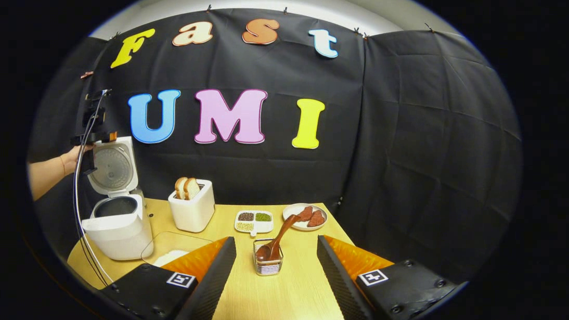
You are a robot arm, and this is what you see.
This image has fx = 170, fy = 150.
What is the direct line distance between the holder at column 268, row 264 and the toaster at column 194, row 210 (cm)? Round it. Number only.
33

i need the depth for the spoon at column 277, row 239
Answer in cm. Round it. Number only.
41

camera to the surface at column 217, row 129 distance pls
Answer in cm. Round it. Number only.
77

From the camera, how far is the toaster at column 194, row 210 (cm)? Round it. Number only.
50

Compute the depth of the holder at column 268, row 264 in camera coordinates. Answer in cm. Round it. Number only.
36

